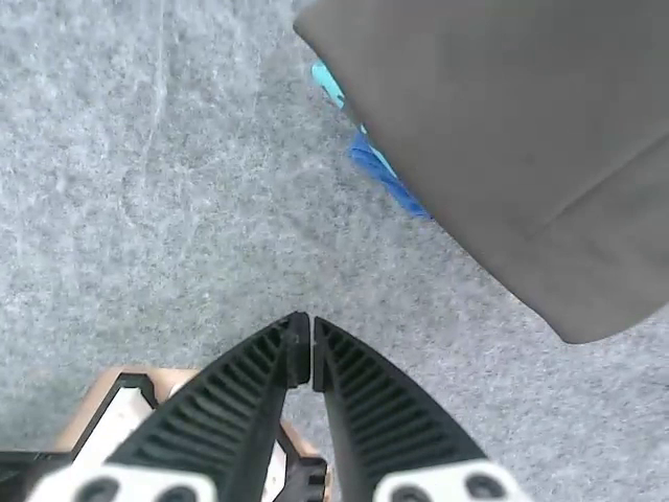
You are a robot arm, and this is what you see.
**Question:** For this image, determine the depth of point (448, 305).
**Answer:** The depth is 24.4 centimeters.

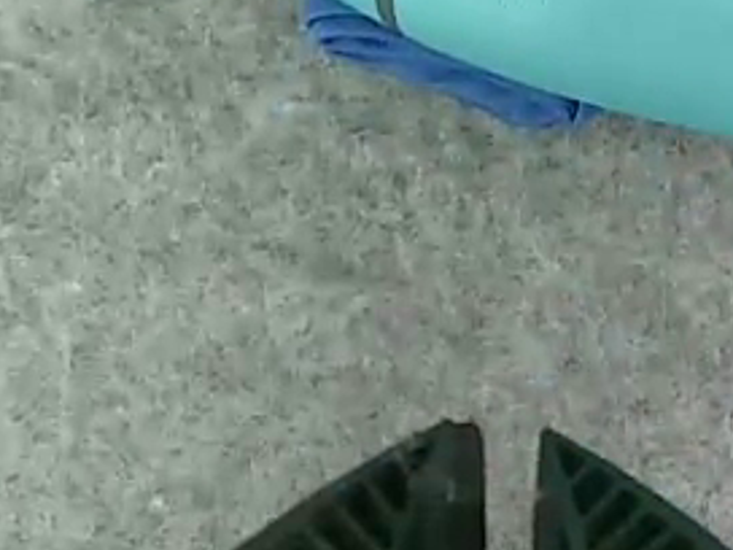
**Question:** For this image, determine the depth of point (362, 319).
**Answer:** The depth is 24.7 centimeters.

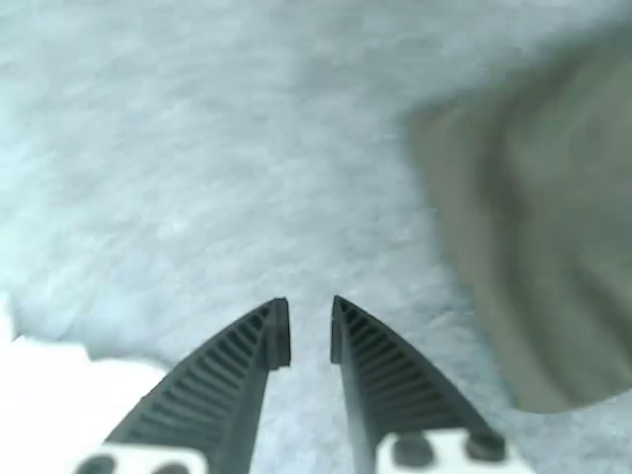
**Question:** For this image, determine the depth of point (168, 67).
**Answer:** The depth is 20.0 centimeters.

